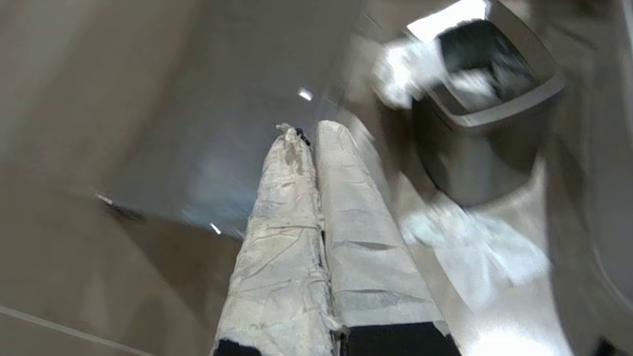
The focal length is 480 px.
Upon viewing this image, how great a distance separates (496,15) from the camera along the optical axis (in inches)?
30.83

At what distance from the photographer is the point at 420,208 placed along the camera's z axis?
95.7 cm

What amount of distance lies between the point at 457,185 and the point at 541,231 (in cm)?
17.5

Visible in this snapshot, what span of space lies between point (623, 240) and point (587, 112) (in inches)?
11.12

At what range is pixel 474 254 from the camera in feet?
2.897

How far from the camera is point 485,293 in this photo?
2.786 ft

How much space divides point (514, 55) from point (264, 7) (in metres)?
0.581

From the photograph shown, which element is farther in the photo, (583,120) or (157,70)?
(583,120)

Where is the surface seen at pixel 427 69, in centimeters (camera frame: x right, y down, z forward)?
(16.3, -16.1, 72.7)

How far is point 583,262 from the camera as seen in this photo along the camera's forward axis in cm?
85.7

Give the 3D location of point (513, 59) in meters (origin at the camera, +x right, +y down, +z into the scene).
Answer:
(0.304, -0.186, 0.776)

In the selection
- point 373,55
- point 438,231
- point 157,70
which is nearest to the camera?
point 157,70

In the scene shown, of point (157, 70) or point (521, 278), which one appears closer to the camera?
point (157, 70)

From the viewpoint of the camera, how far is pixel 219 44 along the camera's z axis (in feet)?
0.924

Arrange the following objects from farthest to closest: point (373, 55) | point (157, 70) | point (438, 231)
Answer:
point (438, 231) > point (373, 55) > point (157, 70)

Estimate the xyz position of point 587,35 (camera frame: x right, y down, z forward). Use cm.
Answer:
(57.5, -30.5, 107.4)

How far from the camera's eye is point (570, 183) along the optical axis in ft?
3.060

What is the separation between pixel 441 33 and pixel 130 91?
63.0 cm

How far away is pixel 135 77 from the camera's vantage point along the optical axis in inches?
10.64

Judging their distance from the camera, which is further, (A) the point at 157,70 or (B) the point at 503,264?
(B) the point at 503,264

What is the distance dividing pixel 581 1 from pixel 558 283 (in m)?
0.651

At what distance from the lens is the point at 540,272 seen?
0.859 m
